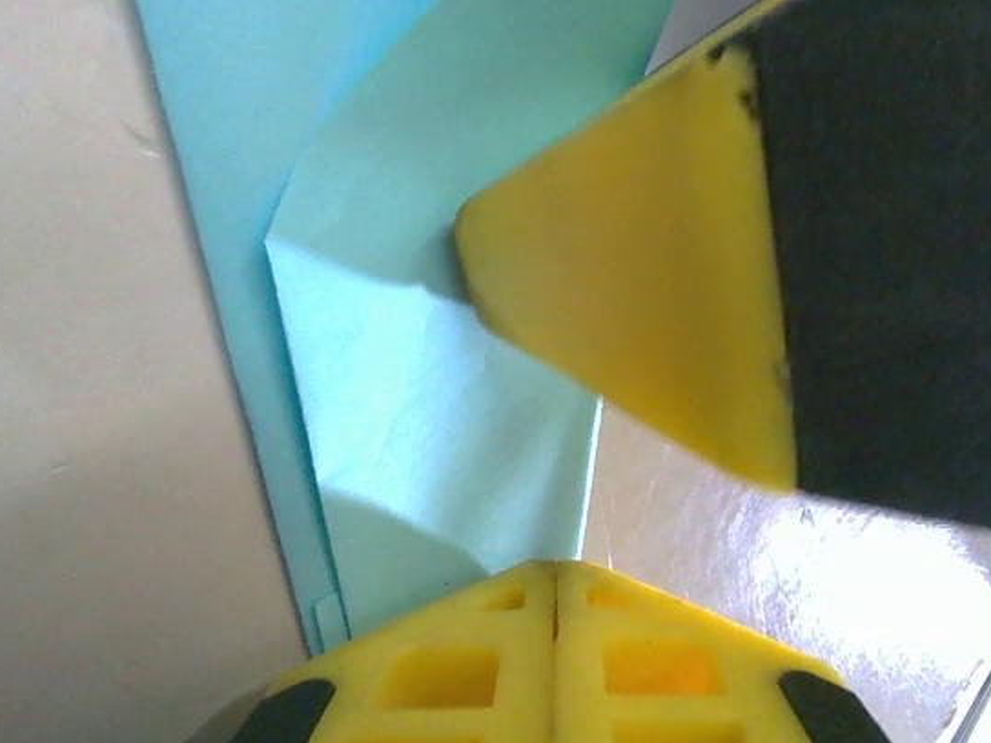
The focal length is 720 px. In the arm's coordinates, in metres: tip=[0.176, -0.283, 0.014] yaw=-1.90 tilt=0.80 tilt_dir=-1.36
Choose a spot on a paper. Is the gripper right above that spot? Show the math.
Paper: pixel (274, 2)
Going straight down, the gripper lands at: (537, 591)
Error right in the image ≈ -0.034 m
Error up in the image ≈ 0.068 m
Image right, in the arm's axes = (cos(yaw), sin(yaw)) = (cos(-1.90), sin(-1.90)) = (-0.323, -0.946)
Image up, in the arm's axes = (-sin(yaw), cos(yaw)) = (0.946, -0.323)
Move = error right × image right + error up × image up = -0.034 × (-0.323, -0.946) + 0.068 × (0.946, -0.323) = (0.075, 0.010) m
Target = tip + move = (0.176, -0.283) + (0.075, 0.010) = (0.251, -0.273) m
Length of the move = √(0.075² + 0.010²) = 0.076 m
Lined up (within 0.02 m)? 0.076 ≥ 0.02, so no
